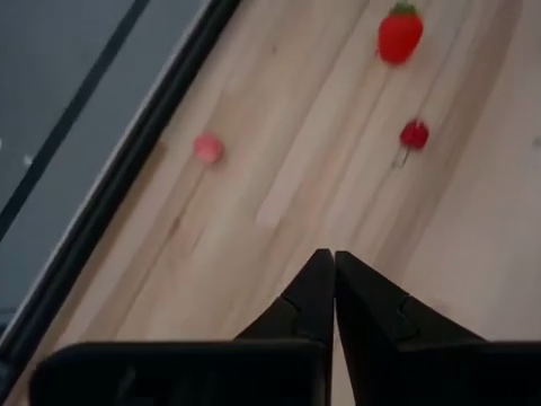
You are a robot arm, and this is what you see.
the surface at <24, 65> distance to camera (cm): 168.6
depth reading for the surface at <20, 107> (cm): 162.7
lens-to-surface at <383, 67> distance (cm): 34.8
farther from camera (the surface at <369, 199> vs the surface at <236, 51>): surface at <236, 51>
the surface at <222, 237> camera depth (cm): 34.7
